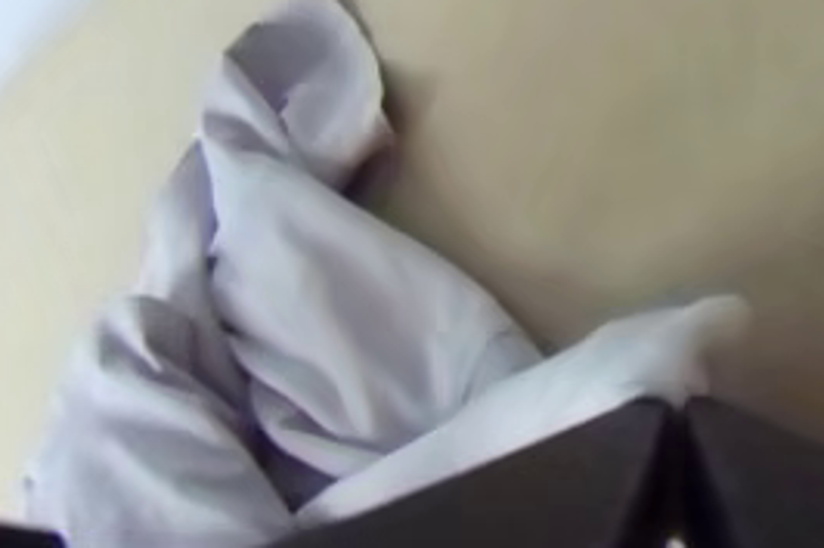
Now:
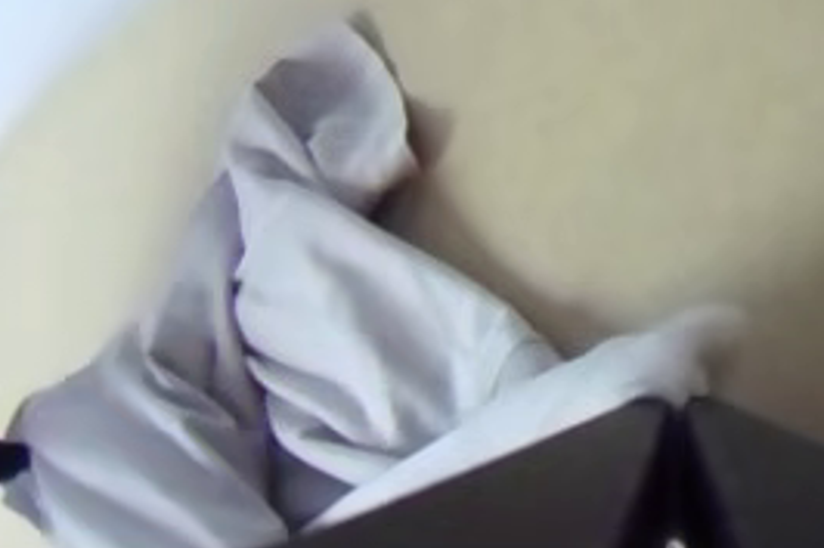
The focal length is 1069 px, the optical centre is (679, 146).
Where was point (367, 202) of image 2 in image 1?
[341, 176]
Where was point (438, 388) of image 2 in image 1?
[414, 376]
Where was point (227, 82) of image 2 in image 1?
[200, 49]
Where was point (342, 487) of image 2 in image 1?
[324, 479]
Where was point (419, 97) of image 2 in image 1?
[395, 62]
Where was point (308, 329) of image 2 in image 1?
[284, 311]
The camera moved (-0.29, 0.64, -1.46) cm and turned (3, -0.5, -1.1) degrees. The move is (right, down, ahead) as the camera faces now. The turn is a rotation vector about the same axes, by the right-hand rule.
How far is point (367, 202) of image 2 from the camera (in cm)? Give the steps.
In image 1: (341, 176)
Lens distortion: too large to triangulate
Depth by eye ≈ 43.1 cm
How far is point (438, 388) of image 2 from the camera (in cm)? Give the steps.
In image 1: (414, 376)
Lens distortion: too large to triangulate
Depth by eye ≈ 37.5 cm
